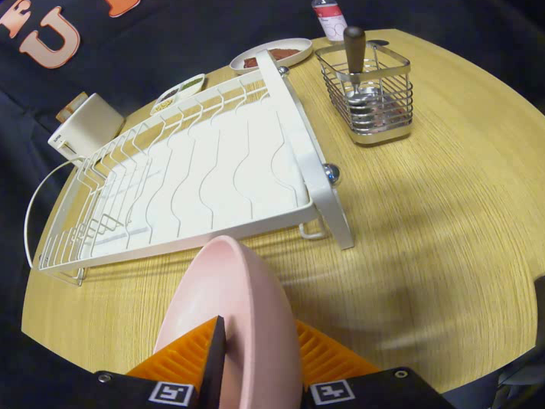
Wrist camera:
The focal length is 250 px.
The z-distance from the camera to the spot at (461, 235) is 16 centimetres.
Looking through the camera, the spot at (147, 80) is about 63 centimetres away.
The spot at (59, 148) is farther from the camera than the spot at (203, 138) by 7 centimetres.
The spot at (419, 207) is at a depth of 18 centimetres.
